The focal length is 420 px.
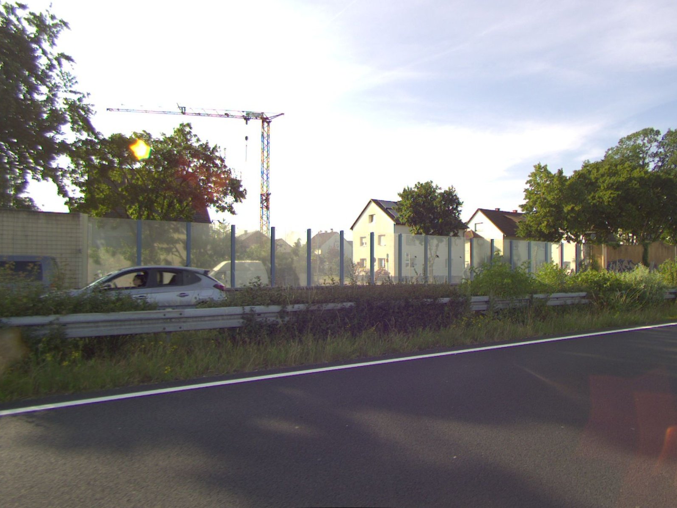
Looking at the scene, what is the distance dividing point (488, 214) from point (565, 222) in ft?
89.9

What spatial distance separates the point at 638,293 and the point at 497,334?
695 cm

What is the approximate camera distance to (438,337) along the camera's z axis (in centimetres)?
751

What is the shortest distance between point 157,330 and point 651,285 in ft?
46.5

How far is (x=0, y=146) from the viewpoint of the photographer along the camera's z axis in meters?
17.9

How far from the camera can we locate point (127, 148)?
18340mm

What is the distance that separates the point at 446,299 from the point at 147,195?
15.1 m

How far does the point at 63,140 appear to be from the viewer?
19.6m

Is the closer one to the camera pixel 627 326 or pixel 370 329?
pixel 370 329

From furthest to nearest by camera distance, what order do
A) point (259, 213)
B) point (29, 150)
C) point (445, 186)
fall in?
1. point (259, 213)
2. point (445, 186)
3. point (29, 150)

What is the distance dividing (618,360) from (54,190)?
22.7m

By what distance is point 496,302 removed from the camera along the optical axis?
31.3 ft

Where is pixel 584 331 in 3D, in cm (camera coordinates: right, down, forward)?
(516, 156, 859)

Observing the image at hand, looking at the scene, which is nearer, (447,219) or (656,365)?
(656,365)

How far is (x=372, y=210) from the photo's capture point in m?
52.2

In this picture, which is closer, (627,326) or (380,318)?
(380,318)

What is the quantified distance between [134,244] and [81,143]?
5.93 metres

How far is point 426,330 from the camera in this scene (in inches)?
300

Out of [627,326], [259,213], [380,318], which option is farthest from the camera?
[259,213]

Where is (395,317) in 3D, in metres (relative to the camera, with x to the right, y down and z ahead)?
(1.08, 1.16, 7.89)

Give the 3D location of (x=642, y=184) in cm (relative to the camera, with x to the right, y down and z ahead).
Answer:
(3042, -667, 4102)

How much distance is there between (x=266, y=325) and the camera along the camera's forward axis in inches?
271

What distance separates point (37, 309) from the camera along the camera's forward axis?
542cm
